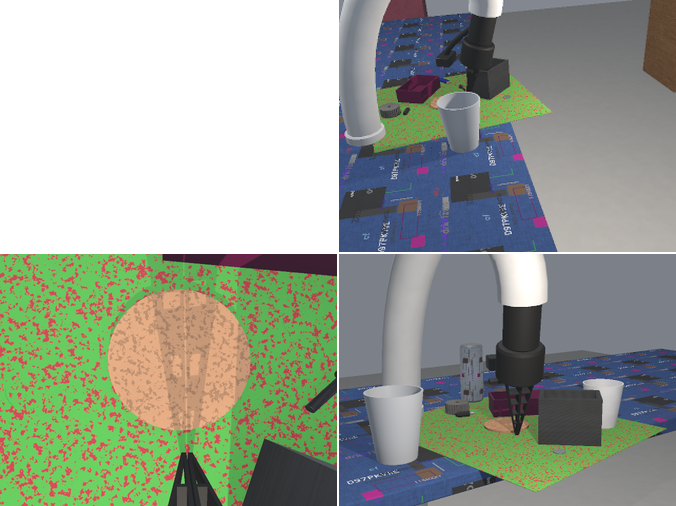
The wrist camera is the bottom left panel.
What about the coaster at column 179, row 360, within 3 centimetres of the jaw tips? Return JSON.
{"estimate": false}

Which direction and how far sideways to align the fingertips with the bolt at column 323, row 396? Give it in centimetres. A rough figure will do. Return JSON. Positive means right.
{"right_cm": 8}

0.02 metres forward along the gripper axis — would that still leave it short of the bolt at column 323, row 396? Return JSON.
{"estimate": false}

